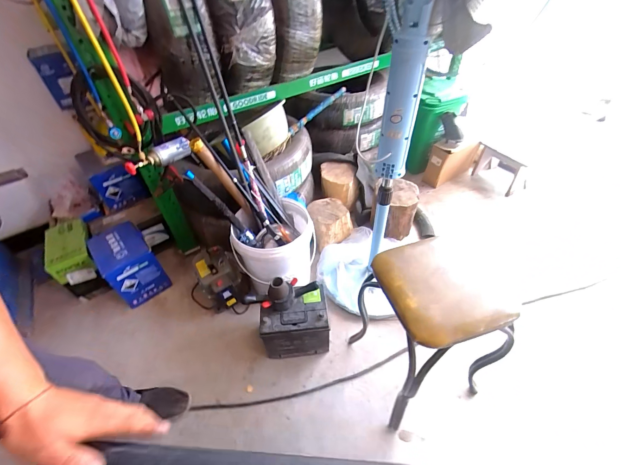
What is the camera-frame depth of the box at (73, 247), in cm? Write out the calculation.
Edge pixels: (71, 219), (71, 285)
True span across the line of sight ≈ 28.1 cm
Span in the image = 285 - 219 = 66 px
Focal length ≈ 290 px
Distance from the camera = focal length × true span / span in the image = 290 × 28.1 / 66 = 123.5 cm
